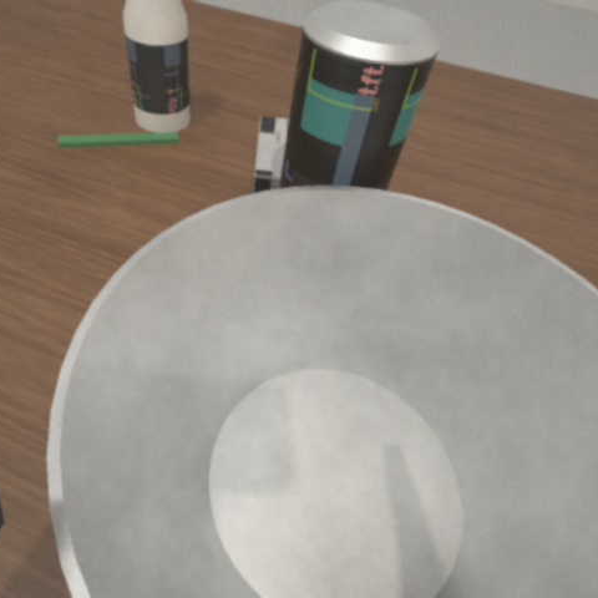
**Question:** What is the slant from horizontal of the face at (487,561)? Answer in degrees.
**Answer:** 62 degrees.

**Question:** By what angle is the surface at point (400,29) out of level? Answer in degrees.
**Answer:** 0 degrees.

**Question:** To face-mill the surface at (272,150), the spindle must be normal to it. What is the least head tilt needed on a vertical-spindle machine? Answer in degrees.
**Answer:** 0 degrees.

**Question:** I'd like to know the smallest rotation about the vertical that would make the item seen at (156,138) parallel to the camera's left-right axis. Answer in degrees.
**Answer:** 16 degrees.

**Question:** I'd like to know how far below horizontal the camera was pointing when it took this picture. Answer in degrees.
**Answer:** 48 degrees.

